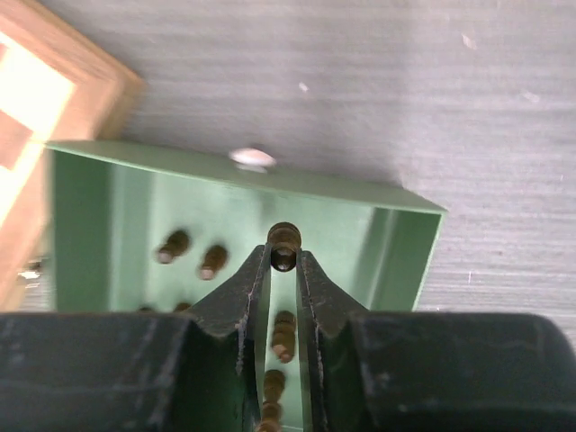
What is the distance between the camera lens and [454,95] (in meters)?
0.201

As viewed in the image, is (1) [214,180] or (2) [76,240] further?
(2) [76,240]

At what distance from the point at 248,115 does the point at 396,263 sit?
0.123 meters

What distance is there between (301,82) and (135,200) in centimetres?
12.5

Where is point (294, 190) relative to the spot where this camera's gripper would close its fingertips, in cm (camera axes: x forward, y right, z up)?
(0.4, 0.5, 2.9)

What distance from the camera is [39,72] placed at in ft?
0.595

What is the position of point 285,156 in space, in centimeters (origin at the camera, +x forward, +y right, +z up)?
(21.3, -0.2, 3.6)

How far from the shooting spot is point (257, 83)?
20.3cm

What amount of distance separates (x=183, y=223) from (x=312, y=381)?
0.593 ft

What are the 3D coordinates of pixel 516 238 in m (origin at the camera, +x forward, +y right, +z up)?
(0.220, 0.143, -0.015)

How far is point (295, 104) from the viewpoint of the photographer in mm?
205

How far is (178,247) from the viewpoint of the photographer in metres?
0.212

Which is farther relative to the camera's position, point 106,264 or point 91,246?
point 106,264

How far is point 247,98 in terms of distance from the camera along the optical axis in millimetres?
205

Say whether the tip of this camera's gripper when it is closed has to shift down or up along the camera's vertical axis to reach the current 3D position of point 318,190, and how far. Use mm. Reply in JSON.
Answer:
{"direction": "up", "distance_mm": 29}

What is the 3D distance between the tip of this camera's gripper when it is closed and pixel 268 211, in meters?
0.075

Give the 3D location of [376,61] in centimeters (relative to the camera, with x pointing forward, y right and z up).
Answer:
(19.8, 4.9, 8.7)

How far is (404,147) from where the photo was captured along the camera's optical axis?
0.686 feet

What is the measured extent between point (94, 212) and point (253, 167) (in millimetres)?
102

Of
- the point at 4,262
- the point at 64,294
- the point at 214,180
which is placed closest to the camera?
the point at 214,180

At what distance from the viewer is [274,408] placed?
0.218 meters

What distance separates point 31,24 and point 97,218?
104 millimetres

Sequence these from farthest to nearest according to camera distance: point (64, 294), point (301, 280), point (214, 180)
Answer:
point (64, 294)
point (214, 180)
point (301, 280)

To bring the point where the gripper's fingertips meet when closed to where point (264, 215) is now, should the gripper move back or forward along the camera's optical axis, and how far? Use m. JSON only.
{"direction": "forward", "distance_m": 0.072}

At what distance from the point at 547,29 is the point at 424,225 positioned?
0.132 meters

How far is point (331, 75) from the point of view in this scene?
0.200 m
